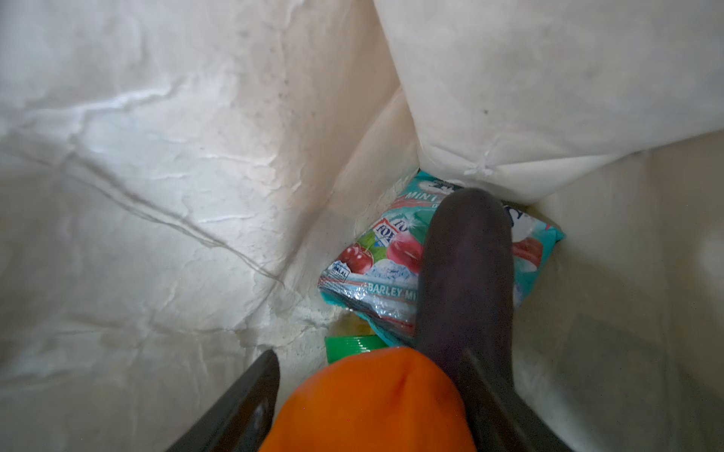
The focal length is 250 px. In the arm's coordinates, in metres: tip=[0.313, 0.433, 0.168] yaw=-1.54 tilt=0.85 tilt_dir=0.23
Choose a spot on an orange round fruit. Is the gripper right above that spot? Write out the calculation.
Orange round fruit: pixel (372, 403)
Spot straight below the gripper: (368, 364)
Gap right in the image: about 0.006 m
Gap up in the image: about -0.006 m
Image right, in the arm's axes = (cos(yaw), sin(yaw)) = (cos(-1.54), sin(-1.54)) = (0.031, -1.000)
Image up, in the arm's axes = (-sin(yaw), cos(yaw)) = (1.000, 0.031)
Move = gap right * image right + gap up * image up = 0.006 * (0.031, -1.000) + (-0.006) * (1.000, 0.031) = (-0.006, -0.006) m
Goal = tip + move = (0.313, 0.433) + (-0.006, -0.006) = (0.307, 0.427) m
Length of the move = sqrt((-0.006)^2 + (-0.006)^2) = 0.008 m
Lined up (within 0.02 m)? 0.008 < 0.02, so yes
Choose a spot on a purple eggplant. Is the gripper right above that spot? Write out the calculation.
Purple eggplant: pixel (466, 274)
Spot straight below the gripper: (368, 364)
Gap right in the image: about 0.041 m
Gap up in the image: about 0.033 m
Image right, in the arm's axes = (cos(yaw), sin(yaw)) = (cos(-1.54), sin(-1.54)) = (0.031, -1.000)
Image up, in the arm's axes = (-sin(yaw), cos(yaw)) = (1.000, 0.031)
Move = gap right * image right + gap up * image up = 0.041 * (0.031, -1.000) + 0.033 * (1.000, 0.031) = (0.034, -0.040) m
Goal = tip + move = (0.313, 0.433) + (0.034, -0.040) = (0.347, 0.393) m
Length of the move = sqrt(0.034^2 + (-0.040)^2) = 0.052 m
Lined up (within 0.02 m)? 0.052 >= 0.02, so no
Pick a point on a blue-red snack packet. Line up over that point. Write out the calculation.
Blue-red snack packet: pixel (368, 269)
Spot straight below the gripper: (368, 364)
Gap right in the image: about -0.012 m
Gap up in the image: about 0.042 m
Image right, in the arm's axes = (cos(yaw), sin(yaw)) = (cos(-1.54), sin(-1.54)) = (0.031, -1.000)
Image up, in the arm's axes = (-sin(yaw), cos(yaw)) = (1.000, 0.031)
Move = gap right * image right + gap up * image up = -0.012 * (0.031, -1.000) + 0.042 * (1.000, 0.031) = (0.042, 0.013) m
Goal = tip + move = (0.313, 0.433) + (0.042, 0.013) = (0.355, 0.446) m
Length of the move = sqrt(0.042^2 + 0.013^2) = 0.044 m
Already lined up (within 0.02 m)? 0.044 >= 0.02, so no
